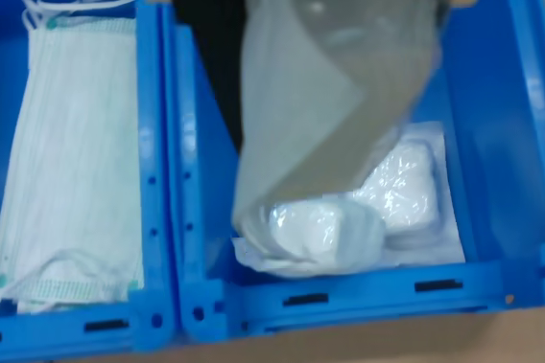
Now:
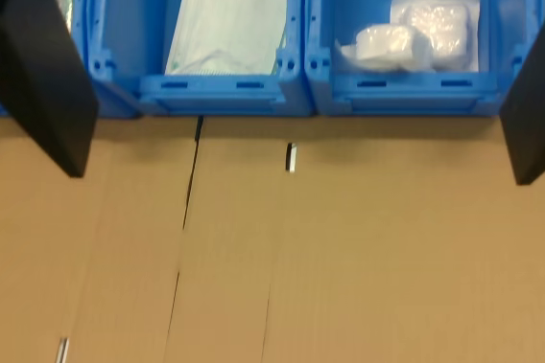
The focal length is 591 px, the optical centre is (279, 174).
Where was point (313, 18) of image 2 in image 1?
[188, 227]
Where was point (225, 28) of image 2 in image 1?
[74, 210]
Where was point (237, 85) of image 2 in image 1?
[86, 328]
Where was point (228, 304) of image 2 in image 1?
out of view
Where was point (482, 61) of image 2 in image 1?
[463, 224]
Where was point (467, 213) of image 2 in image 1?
out of view
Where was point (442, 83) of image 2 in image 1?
[417, 288]
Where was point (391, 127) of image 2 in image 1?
[346, 338]
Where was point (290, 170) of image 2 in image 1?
out of view
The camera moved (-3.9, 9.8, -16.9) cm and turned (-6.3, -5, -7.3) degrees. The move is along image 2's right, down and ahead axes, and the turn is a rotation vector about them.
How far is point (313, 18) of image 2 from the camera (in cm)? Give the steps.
Match in image 1: (188, 227)
Lens distortion: small
With the camera's turn undone = (188, 227) rotated by (6.3, 5, 7.3) degrees = (239, 153)
Parallax in y = 153 - 18 = 135 px
Pixels from centre = 153 - 174 = -21 px
Depth = (focal length * move down - pixels from centre * move ahead) / parallax = (591 * 9.8 - (-21) * (-16.9)) / 135 = (5791.8 - 354.9) / 135 = 5436.9 / 135 = 40.3 cm
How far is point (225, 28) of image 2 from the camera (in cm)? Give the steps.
Match in image 1: (74, 210)
Lens distortion: small
With the camera's turn undone = (74, 210) rotated by (6.3, 5, 7.3) degrees = (131, 123)
Parallax in y = 123 - 28 = 95 px
Pixels from centre = 123 - 174 = -51 px
Depth = (focal length * move down - pixels from centre * move ahead) / parallax = (591 * 9.8 - (-51) * (-16.9)) / 95 = (5791.8 - 861.9) / 95 = 4929.9 / 95 = 51.9 cm
